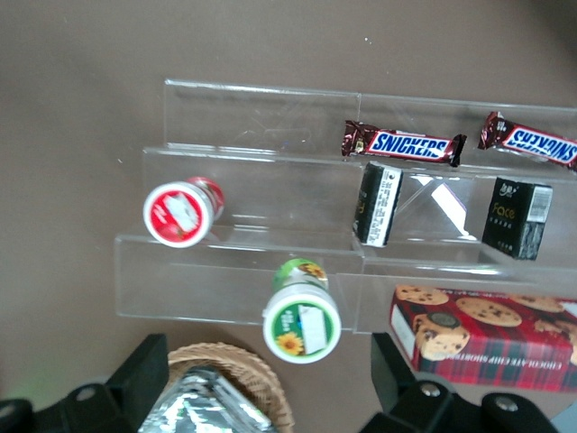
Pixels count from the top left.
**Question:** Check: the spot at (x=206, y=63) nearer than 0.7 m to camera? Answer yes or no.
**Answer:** yes

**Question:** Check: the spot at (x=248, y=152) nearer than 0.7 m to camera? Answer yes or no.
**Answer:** yes

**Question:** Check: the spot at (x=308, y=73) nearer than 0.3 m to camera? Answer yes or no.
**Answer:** no

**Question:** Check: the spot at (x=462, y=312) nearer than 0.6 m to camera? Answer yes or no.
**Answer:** yes

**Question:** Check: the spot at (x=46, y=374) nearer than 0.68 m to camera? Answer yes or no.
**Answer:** yes

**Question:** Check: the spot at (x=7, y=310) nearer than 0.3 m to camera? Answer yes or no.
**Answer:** no

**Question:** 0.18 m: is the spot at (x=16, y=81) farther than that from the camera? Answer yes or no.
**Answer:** yes

